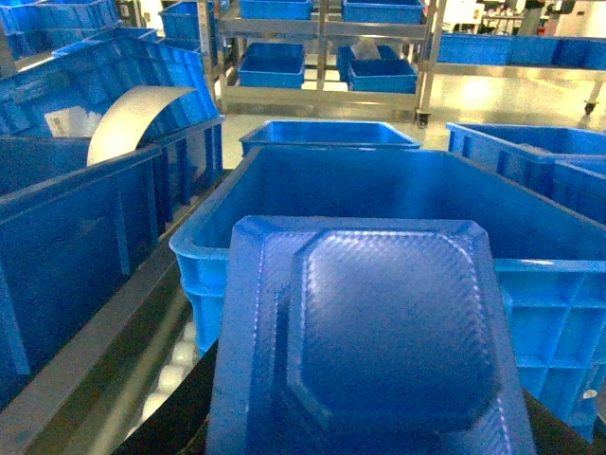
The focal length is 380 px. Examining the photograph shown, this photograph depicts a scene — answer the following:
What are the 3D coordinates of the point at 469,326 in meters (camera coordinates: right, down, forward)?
(0.025, 0.014, 0.062)

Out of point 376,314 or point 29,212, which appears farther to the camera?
point 29,212

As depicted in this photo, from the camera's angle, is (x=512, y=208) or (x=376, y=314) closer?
(x=376, y=314)

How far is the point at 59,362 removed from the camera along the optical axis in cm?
34.0

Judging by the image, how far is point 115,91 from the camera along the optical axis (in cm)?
61.0

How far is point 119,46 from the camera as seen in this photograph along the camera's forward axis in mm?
596

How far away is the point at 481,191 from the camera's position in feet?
1.58

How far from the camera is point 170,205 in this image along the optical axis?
2.173 ft

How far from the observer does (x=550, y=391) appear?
0.27m

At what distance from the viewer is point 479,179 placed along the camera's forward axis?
490 mm

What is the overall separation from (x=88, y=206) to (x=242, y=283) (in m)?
0.42

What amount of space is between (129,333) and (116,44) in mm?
467

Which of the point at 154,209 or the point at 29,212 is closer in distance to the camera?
the point at 29,212

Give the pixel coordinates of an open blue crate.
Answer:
(380, 190)

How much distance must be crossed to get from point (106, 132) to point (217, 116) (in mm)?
452

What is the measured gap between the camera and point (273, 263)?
2.60 inches

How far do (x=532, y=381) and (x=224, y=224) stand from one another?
266mm

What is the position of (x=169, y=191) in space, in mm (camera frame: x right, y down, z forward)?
(-242, -78, 655)
